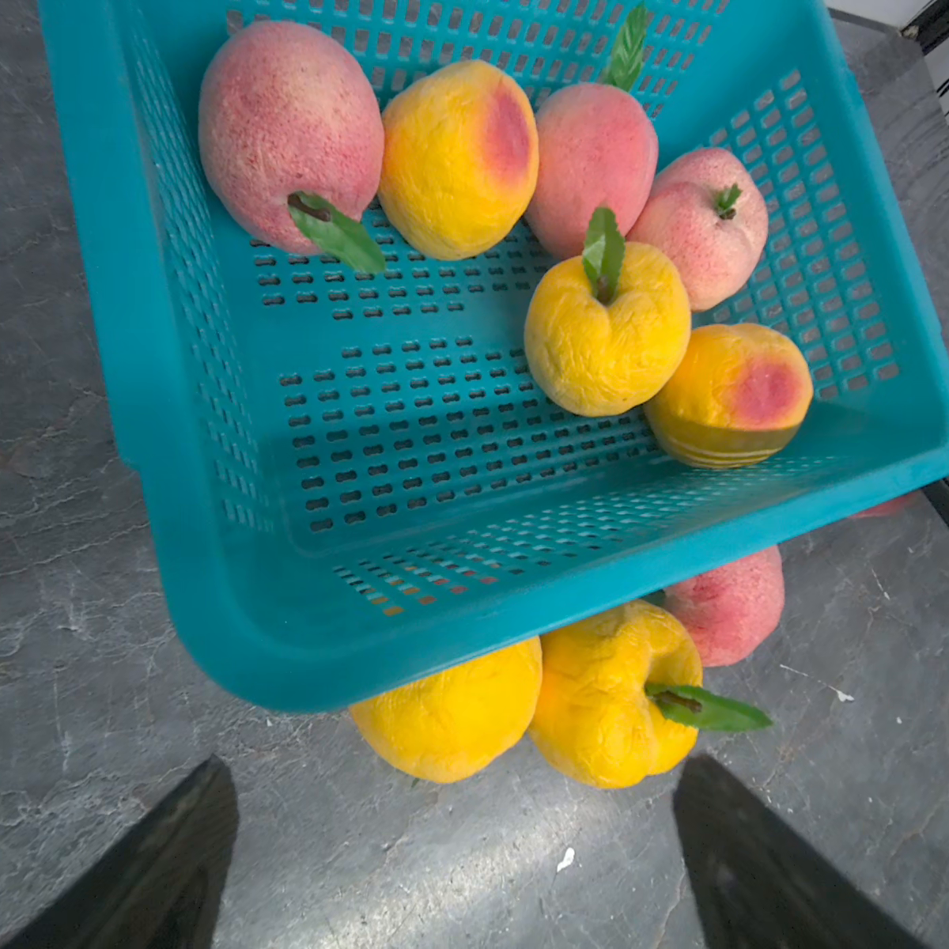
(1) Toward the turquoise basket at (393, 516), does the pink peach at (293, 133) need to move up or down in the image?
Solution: down
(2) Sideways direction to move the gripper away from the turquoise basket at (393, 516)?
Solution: right
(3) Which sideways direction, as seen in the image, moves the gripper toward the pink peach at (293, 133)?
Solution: left
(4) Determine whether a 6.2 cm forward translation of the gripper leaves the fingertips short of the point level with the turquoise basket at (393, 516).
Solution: yes
